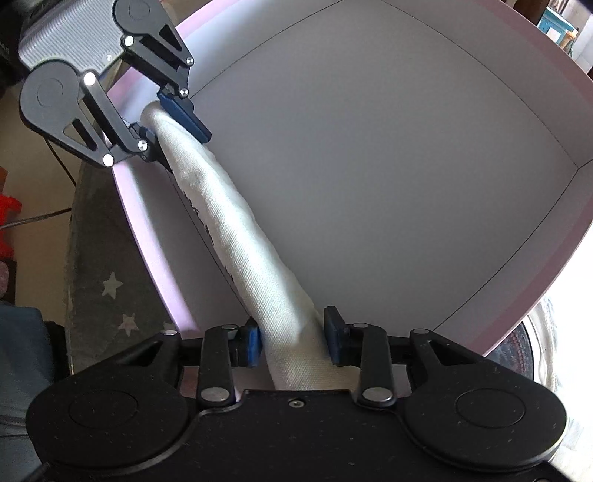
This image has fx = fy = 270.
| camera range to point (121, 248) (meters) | 0.261 |
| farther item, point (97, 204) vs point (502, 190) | point (97, 204) |
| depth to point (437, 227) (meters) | 0.157 |
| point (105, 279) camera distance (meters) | 0.252 |
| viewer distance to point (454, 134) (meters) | 0.159 |
